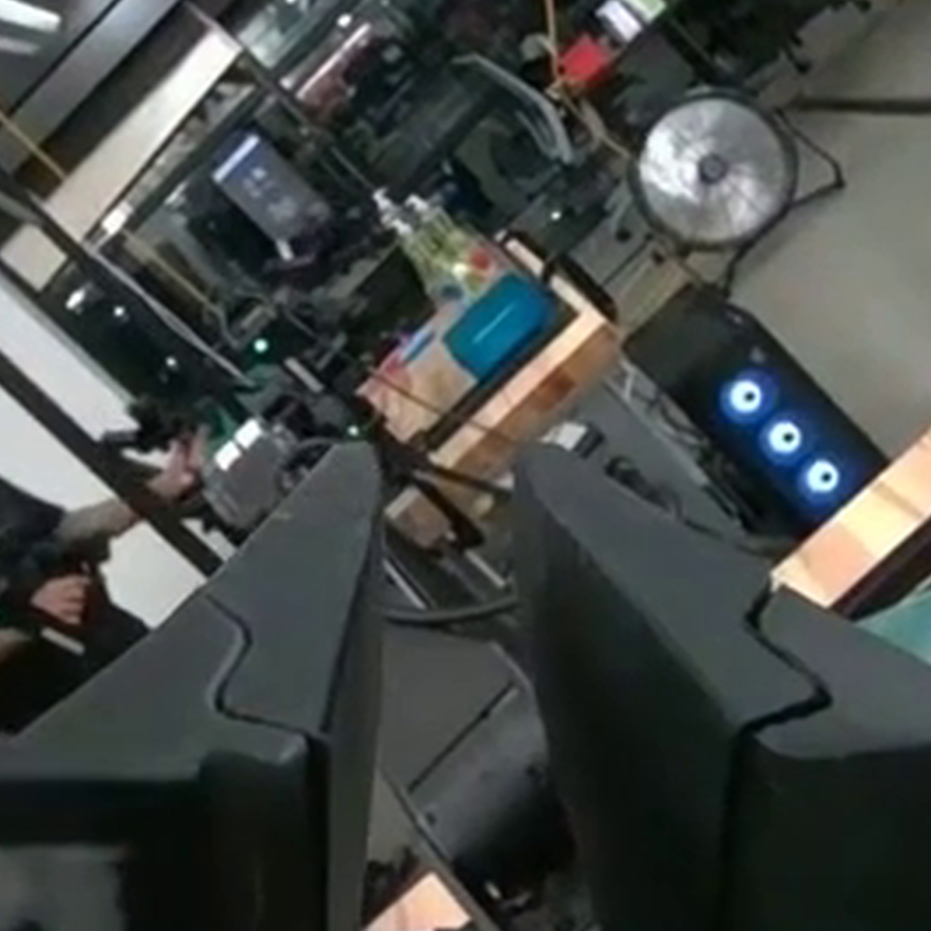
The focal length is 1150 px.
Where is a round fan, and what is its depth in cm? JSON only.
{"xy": [712, 173], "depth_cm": 371.0}
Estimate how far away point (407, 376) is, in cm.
218.6
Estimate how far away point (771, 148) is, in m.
3.636
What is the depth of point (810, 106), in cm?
461.5
